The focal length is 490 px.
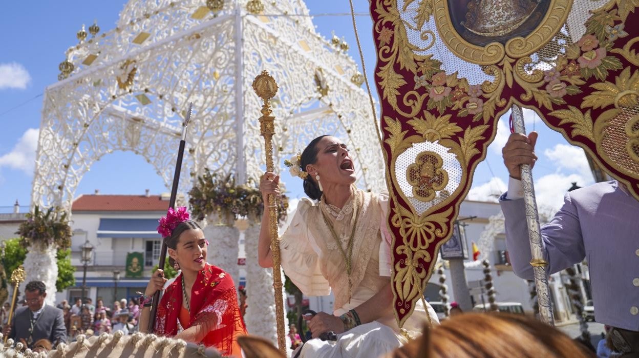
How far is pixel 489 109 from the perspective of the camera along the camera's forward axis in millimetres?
1800

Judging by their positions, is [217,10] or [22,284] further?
[22,284]

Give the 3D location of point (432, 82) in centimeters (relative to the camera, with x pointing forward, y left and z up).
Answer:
(192, -44, 37)

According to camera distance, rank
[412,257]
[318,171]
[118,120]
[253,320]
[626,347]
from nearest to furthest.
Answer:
1. [626,347]
2. [412,257]
3. [318,171]
4. [253,320]
5. [118,120]

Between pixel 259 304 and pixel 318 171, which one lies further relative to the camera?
pixel 259 304

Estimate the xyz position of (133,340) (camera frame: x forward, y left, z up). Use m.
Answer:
(1.04, 0.39, -0.34)

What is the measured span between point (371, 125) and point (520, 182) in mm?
7779

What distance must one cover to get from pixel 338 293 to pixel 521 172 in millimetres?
902

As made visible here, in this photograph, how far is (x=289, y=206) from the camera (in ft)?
23.6

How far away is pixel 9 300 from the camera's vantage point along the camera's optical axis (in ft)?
34.4

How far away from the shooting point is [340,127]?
9.65 m

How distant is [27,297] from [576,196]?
4755mm

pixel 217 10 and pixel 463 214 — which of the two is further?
pixel 463 214

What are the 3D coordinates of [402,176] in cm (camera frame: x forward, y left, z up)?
(193, -32, 1)

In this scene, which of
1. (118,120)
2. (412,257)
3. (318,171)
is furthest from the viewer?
(118,120)

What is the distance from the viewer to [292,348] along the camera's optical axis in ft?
23.8

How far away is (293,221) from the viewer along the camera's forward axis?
234 centimetres

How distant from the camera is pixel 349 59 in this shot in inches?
351

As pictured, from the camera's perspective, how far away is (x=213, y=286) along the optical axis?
2.65 metres

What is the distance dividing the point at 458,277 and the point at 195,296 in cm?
1072

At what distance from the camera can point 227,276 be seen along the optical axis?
9.07 feet

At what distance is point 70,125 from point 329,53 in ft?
15.7

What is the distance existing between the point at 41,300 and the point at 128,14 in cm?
516
